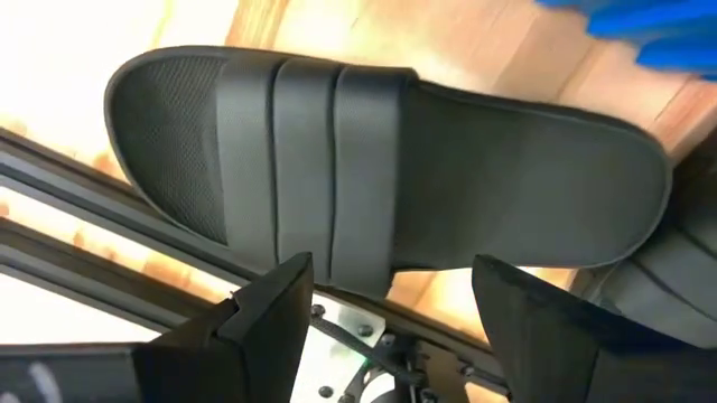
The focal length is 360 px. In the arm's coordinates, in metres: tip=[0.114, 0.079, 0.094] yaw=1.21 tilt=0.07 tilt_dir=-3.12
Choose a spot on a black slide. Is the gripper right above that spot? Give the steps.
Black slide: pixel (381, 179)
Where the gripper would land: (388, 213)
Offset right in the image ≈ -0.003 m
Offset up in the image ≈ 0.016 m
Image right, in the arm's axes = (cos(yaw), sin(yaw)) = (cos(1.21), sin(1.21)) = (0.353, 0.936)
Image up, in the arm's axes = (-sin(yaw), cos(yaw)) = (-0.936, 0.353)
Move = offset right × image right + offset up × image up = -0.003 × (0.353, 0.936) + 0.016 × (-0.936, 0.353) = (-0.016, 0.003) m
Goal = tip + move = (0.114, 0.079) + (-0.016, 0.003) = (0.098, 0.082) m
Distance to move = √((-0.016)² + 0.003²) = 0.016 m
Lined up (within 0.02 m)? 0.016 < 0.02, so yes
